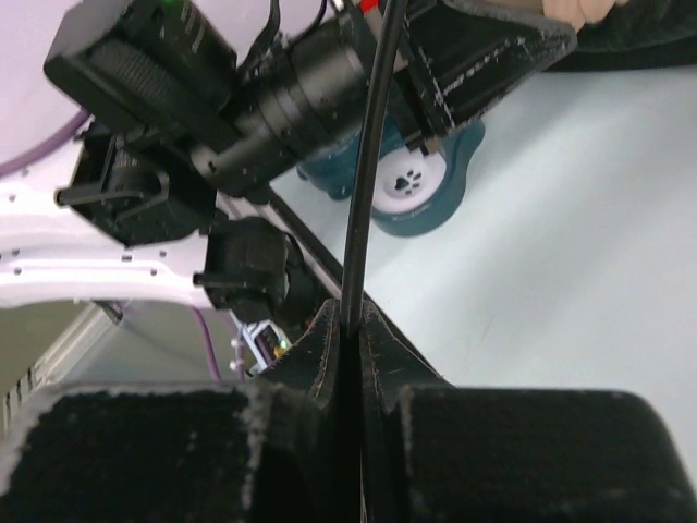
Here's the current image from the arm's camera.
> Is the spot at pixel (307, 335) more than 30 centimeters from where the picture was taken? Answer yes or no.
no
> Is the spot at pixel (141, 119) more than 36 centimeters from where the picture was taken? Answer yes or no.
no
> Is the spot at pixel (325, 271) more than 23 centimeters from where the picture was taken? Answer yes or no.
yes
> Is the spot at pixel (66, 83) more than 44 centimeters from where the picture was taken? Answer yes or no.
no
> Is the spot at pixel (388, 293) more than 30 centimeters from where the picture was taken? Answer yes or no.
yes
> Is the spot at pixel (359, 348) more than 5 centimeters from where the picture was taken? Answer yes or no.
yes
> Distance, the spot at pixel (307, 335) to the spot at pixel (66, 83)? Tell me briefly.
Roughly 16.9 centimeters.
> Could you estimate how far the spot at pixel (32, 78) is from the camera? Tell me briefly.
Around 47.2 centimeters.
